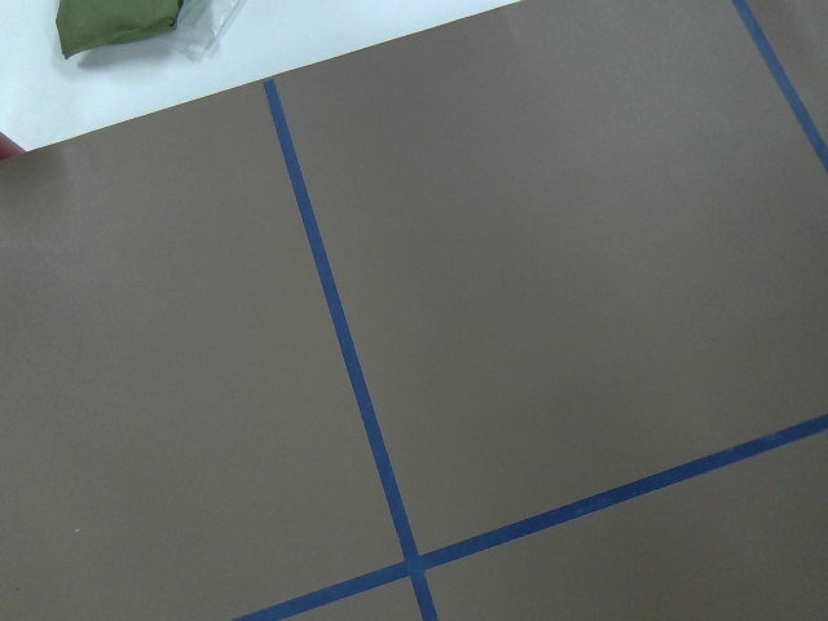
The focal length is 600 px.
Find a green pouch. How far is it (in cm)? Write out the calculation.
Pixel: (118, 25)
Endpoints: (57, 29), (175, 29)
Span in pixels = 175 - 57 = 118 px
True span ≈ 11.3 cm
Depth = focal length × true span / span in pixels = 600 × 11.3 / 118 = 57.5 cm
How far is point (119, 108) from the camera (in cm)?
60.9
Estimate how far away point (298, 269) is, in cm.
46.2
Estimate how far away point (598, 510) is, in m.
0.41
